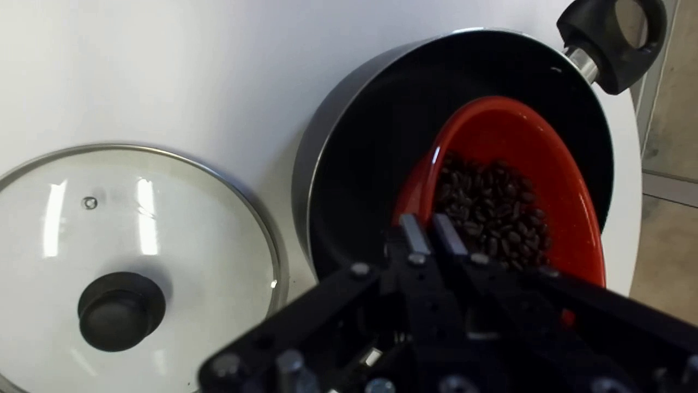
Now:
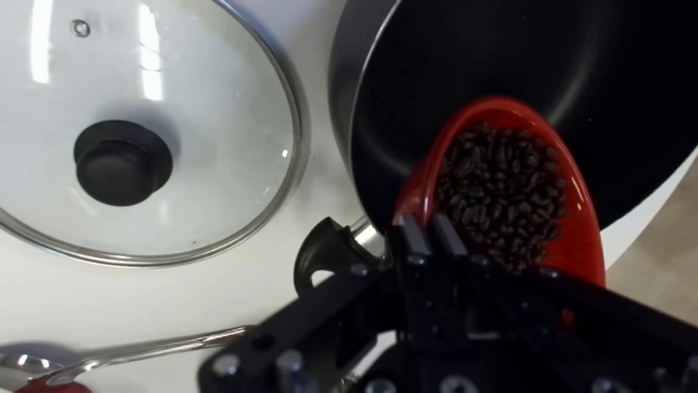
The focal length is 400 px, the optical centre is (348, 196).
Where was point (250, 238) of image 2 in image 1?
hidden
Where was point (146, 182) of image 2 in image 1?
[142, 322]
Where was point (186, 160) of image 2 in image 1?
[178, 301]
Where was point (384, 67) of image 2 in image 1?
[342, 194]
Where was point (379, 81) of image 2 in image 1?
[339, 206]
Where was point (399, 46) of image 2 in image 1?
[350, 176]
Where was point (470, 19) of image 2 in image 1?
[403, 147]
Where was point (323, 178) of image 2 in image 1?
hidden
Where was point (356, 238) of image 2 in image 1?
hidden
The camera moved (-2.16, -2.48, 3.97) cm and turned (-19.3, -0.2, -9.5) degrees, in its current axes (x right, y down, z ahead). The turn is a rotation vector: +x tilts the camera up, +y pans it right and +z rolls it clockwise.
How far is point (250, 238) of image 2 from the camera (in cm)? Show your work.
In image 1: hidden, so can't triangulate
Estimated depth ≈ 38.0 cm
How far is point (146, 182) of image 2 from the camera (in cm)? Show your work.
In image 1: (142, 322)
Lens distortion: small
Without the rotation = (142, 322) rotated by (19.3, 0.2, 9.5) degrees = (144, 150)
Shift in y = 150 − 182 = -32 px
Pixels from centre = 150 − 196 = -46 px
Depth = (focal length × move down − pixels from centre × move ahead) ÷ shift = (400 × (-2.48) − (-46) × 3.97) ÷ (-32) = (-992 − (-182.62)) ÷ (-32) = -809.38 ÷ (-32) = 25.3 cm
